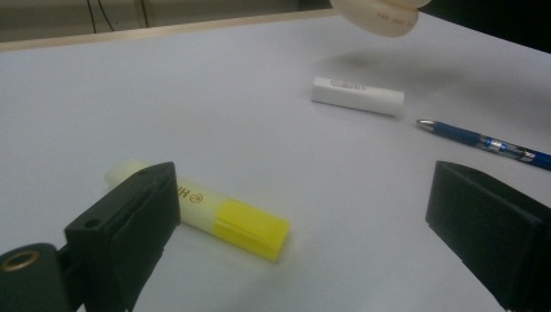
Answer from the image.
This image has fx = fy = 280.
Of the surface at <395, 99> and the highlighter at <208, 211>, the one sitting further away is the surface at <395, 99>.
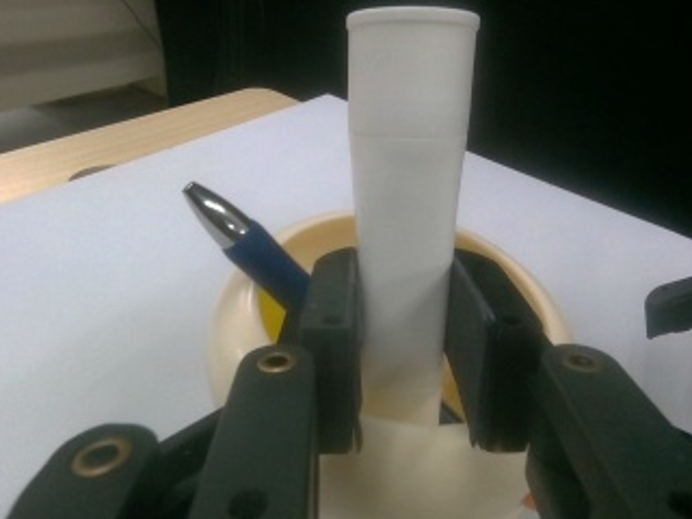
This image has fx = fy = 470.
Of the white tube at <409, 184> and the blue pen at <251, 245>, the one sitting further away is the blue pen.
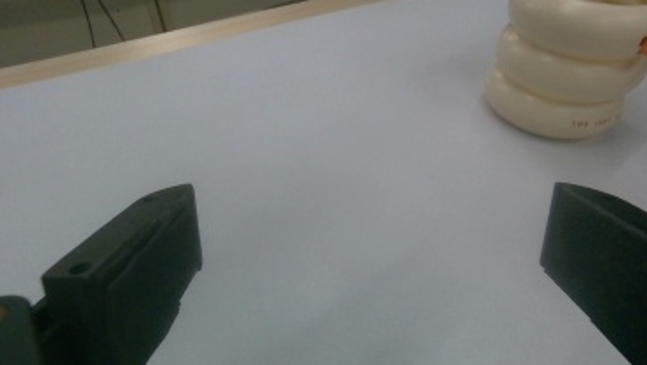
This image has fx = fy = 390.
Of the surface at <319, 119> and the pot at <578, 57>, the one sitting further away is the surface at <319, 119>.
